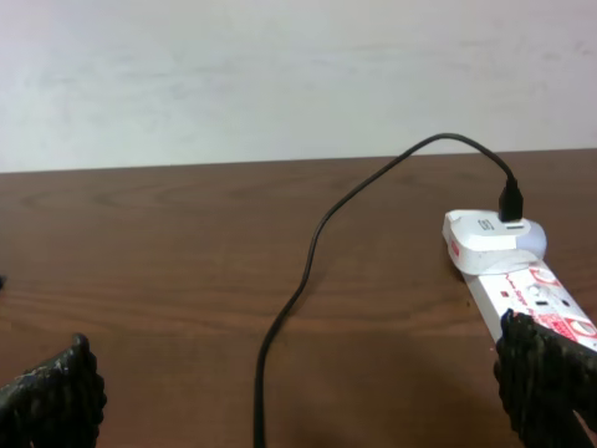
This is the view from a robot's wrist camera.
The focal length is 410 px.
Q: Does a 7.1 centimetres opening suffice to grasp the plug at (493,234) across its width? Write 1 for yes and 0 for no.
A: 1
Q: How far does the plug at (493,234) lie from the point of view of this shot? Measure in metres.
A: Approximately 0.317 metres.
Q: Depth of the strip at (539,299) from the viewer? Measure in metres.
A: About 0.297 metres.
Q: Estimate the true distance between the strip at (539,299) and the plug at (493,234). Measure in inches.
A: Looks like 2.2 inches.
